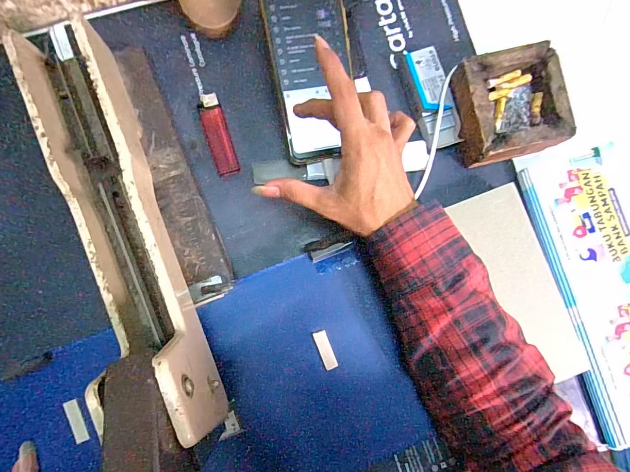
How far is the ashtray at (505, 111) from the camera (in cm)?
34.6
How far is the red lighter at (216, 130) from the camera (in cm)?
34.7
